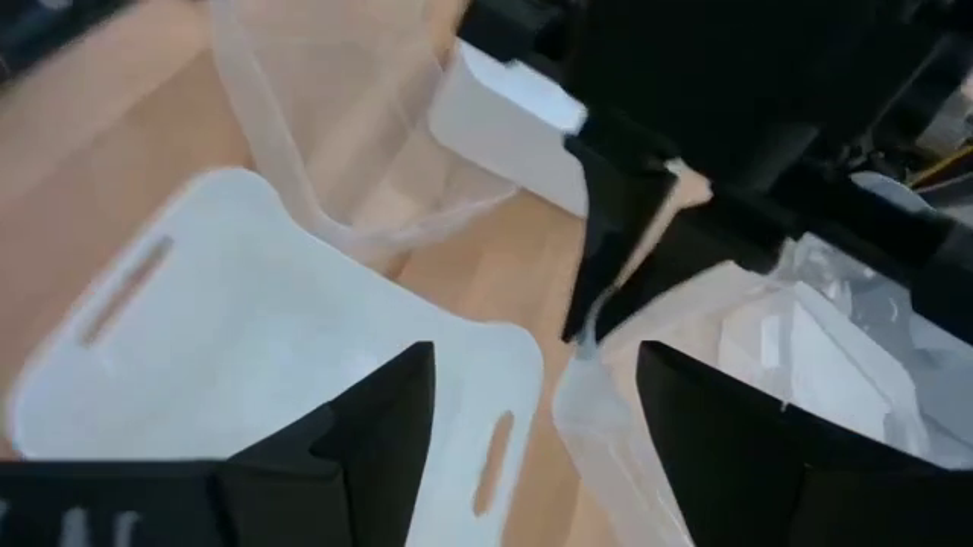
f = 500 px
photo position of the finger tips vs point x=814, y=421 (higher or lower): higher
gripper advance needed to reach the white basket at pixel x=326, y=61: 30.5 cm
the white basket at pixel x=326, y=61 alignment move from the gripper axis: left: 13.0 cm, then up: 7.8 cm
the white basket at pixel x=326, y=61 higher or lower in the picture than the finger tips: higher
